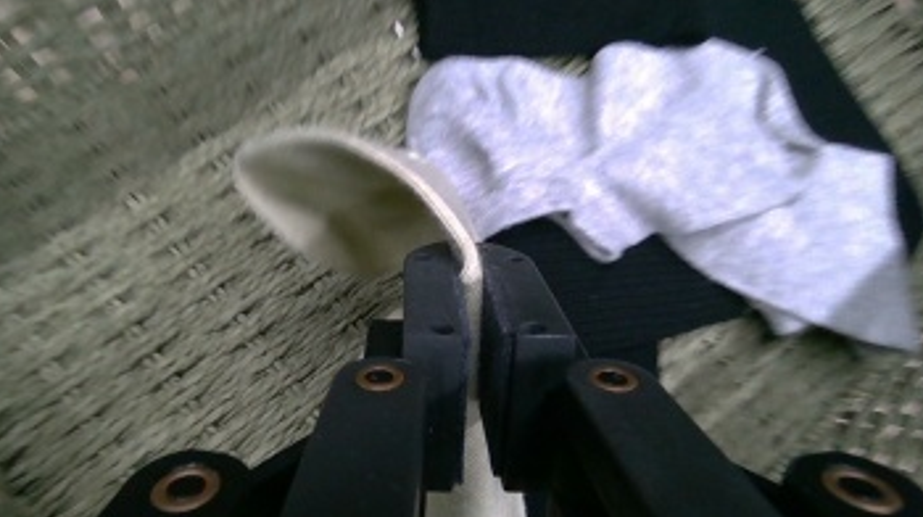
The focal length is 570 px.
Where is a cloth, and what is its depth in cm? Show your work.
Location: (663, 146)
Edge pixels: (425, 78), (900, 236)
Apparent span = √((900 - 425)² + (236 - 78)²) = 501 px
Physical span ≈ 18.0 cm
Distance = focal length · physical span / apparent span = 570 · 18.0 / 501 = 20.5 cm
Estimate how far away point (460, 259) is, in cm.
11.1
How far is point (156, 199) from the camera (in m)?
0.185
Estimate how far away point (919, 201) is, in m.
0.227
